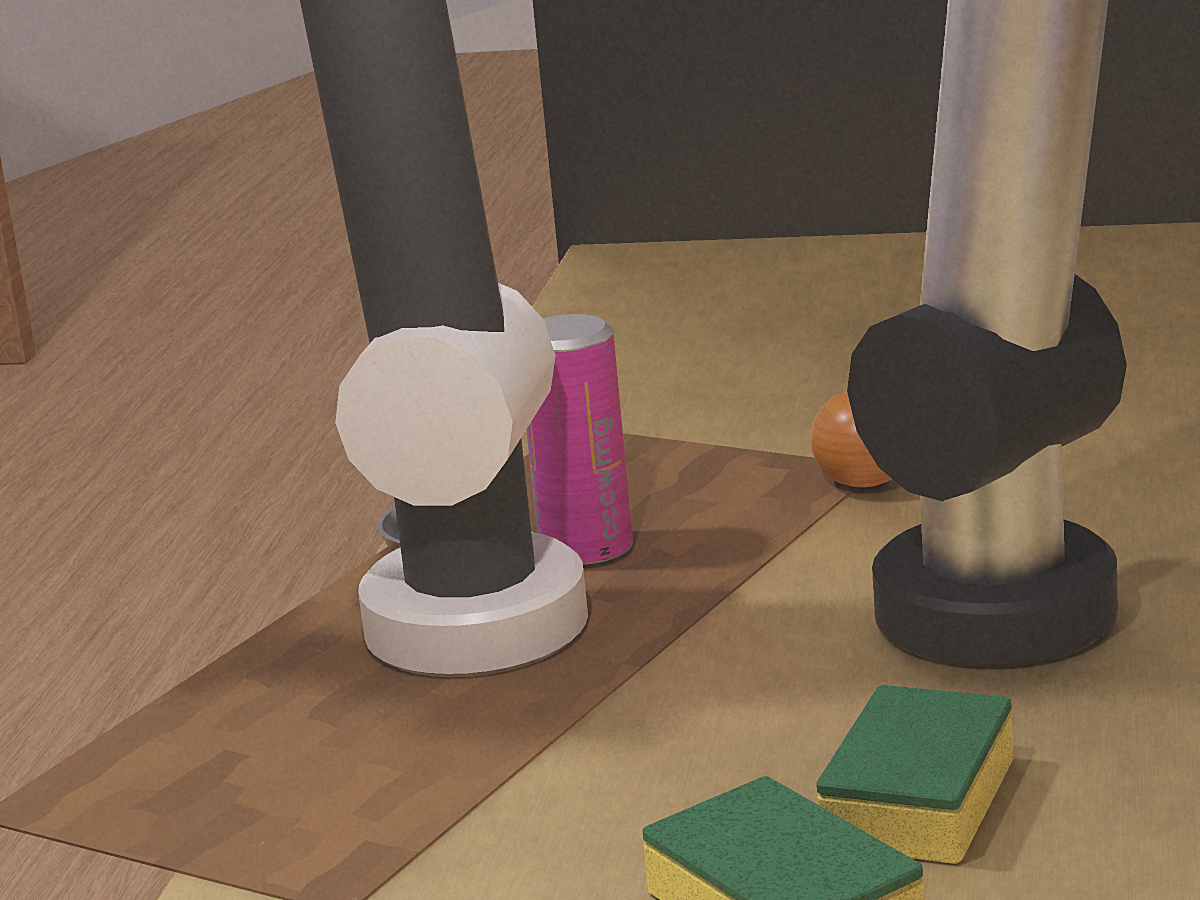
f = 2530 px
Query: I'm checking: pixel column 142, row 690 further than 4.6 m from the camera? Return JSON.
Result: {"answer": false}
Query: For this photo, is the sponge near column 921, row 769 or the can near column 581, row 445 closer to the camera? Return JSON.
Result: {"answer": "sponge"}
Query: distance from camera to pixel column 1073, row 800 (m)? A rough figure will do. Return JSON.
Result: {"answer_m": 1.1}
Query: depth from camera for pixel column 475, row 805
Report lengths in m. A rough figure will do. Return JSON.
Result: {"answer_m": 1.2}
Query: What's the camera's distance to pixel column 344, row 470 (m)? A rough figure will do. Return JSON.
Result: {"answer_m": 3.4}
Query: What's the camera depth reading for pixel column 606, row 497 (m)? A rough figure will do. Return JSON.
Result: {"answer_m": 1.4}
